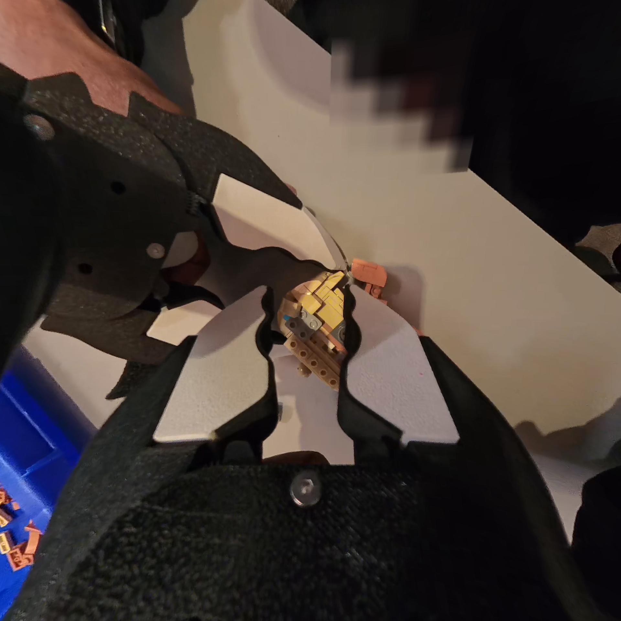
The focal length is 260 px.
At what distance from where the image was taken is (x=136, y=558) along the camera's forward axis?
0.134 ft

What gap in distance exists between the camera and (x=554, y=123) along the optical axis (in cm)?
18.3

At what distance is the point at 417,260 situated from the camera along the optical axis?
189 millimetres

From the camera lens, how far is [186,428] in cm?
6.3

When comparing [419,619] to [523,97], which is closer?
[419,619]

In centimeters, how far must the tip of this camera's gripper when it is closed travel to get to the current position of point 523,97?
20.8

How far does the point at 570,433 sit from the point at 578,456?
18 millimetres

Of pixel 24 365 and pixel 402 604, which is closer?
pixel 402 604

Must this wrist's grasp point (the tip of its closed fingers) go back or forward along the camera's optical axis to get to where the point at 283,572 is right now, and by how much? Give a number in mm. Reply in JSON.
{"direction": "back", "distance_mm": 103}

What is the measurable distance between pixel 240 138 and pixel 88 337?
0.17m

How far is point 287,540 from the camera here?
0.140 ft

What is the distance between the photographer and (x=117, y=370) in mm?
207

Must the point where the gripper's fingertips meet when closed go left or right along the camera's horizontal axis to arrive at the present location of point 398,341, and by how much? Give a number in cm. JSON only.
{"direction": "right", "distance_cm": 3.1}

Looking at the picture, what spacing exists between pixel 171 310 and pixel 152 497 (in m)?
0.09

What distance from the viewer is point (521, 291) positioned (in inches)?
7.34

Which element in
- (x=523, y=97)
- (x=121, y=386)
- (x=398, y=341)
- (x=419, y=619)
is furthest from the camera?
(x=523, y=97)

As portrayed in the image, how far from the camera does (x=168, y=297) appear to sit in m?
0.12

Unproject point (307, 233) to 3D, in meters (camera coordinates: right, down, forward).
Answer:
(-0.002, -0.040, 0.136)

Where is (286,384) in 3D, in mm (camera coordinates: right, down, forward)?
(-19, 57, 200)

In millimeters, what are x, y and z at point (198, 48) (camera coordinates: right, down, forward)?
(-81, -188, 187)

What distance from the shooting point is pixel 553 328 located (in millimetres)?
187

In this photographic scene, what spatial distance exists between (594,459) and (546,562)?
0.23 meters

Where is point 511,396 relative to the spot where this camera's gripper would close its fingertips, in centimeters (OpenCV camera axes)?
(14.9, 7.4, 4.9)

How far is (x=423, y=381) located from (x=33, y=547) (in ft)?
1.09

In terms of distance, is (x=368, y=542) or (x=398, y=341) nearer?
(x=368, y=542)

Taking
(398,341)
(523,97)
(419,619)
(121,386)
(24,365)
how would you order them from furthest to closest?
(24,365) > (523,97) > (121,386) > (398,341) > (419,619)

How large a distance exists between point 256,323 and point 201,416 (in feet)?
0.13
